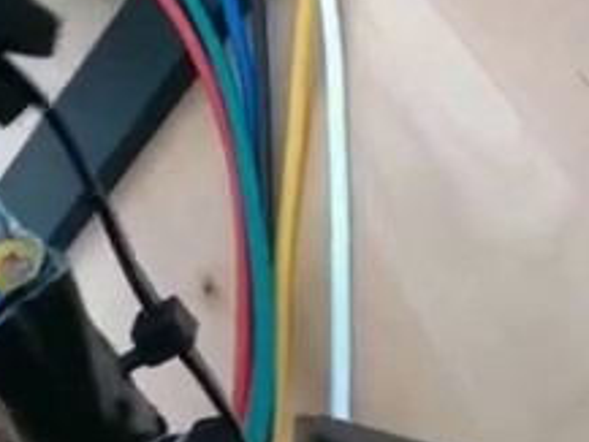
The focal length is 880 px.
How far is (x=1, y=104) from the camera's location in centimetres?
8.7

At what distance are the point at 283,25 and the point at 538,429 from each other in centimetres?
14.7

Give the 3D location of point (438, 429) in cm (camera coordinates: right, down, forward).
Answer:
(3.1, 4.6, 19.6)

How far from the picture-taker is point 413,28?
0.24 meters

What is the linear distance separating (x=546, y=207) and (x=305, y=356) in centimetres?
6.8

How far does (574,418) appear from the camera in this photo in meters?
0.18

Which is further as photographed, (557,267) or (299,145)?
(299,145)

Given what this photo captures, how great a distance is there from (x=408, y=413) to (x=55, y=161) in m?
0.17

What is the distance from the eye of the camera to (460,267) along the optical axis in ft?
0.68

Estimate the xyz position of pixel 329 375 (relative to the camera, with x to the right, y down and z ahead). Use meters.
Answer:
(0.008, 0.038, 0.218)

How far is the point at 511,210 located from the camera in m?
0.21

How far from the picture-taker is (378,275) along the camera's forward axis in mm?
221

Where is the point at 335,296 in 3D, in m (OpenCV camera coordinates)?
(0.010, 0.020, 0.226)

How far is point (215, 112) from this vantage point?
275mm

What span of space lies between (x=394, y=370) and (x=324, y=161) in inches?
2.55

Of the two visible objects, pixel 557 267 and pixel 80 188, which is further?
pixel 80 188

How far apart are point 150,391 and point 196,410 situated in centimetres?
2.0

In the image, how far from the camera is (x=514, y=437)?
7.29 inches

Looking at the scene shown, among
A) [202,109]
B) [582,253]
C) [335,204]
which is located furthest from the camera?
[202,109]

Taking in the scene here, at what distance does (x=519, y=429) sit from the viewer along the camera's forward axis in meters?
0.18

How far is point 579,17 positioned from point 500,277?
0.06 meters

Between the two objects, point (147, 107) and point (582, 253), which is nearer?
point (582, 253)

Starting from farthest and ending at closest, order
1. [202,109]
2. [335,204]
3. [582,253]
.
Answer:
[202,109], [335,204], [582,253]
